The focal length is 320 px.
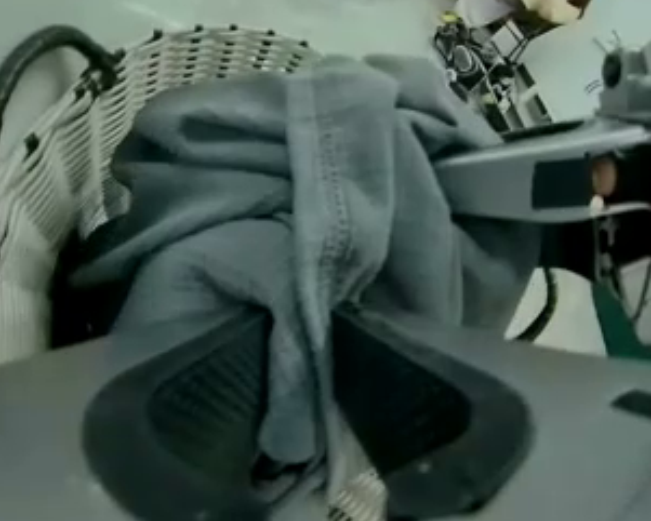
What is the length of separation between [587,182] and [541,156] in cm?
1.9

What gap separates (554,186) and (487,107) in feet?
5.494

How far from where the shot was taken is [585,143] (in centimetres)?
9.8

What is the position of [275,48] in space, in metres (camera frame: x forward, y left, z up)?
(0.277, 0.050, 0.211)

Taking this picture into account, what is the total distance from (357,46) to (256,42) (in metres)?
1.087

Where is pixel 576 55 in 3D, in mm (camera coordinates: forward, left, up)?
(1698, -1851, 1289)

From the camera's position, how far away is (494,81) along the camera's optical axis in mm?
1407

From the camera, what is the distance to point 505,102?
1.427 m

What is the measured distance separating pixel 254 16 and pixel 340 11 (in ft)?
1.750

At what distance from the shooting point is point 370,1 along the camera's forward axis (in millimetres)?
1360

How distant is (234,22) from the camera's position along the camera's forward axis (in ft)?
2.520

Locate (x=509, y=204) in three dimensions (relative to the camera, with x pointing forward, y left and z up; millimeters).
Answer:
(120, -73, 18)

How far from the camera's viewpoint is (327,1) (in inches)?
43.75

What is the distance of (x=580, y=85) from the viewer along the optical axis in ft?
5.693

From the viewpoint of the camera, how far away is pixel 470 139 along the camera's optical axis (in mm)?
139

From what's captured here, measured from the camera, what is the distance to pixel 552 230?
6.52 inches
